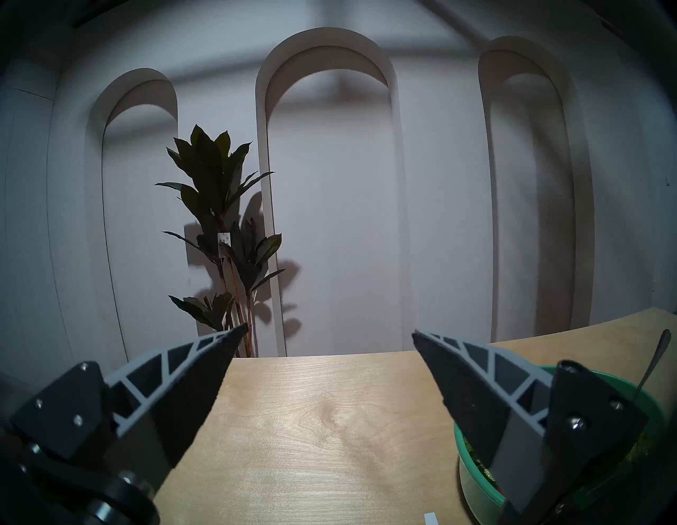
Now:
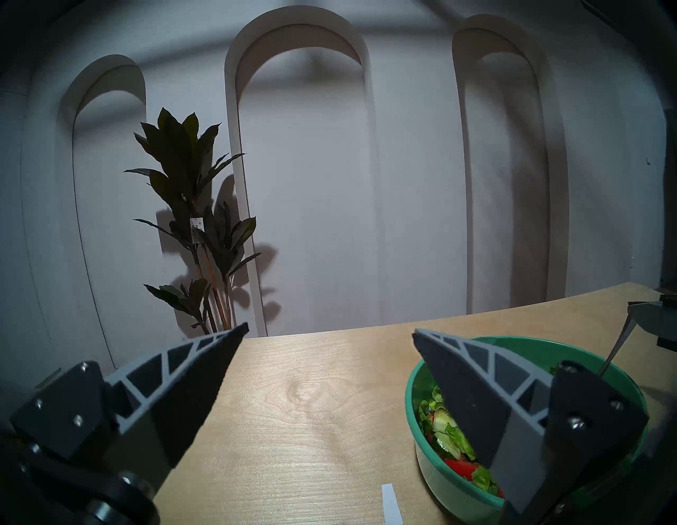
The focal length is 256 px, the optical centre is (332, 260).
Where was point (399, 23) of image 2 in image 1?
[426, 46]
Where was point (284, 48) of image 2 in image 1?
[313, 70]
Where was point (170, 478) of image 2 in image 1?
[203, 501]
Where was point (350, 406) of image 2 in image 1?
[387, 434]
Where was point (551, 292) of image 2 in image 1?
[576, 316]
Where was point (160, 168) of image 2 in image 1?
[191, 183]
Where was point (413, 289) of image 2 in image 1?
[437, 311]
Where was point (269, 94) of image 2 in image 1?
[298, 115]
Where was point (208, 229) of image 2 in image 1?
[234, 244]
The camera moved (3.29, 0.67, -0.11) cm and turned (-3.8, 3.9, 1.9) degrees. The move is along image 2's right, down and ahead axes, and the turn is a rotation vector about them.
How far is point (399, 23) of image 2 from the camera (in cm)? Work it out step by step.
Match in image 1: (426, 46)
Lens distortion: too large to triangulate
Estimated depth ≈ 124.4 cm
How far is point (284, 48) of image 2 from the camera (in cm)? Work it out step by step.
Match in image 1: (313, 70)
Lens distortion: too large to triangulate
Estimated depth ≈ 140.9 cm
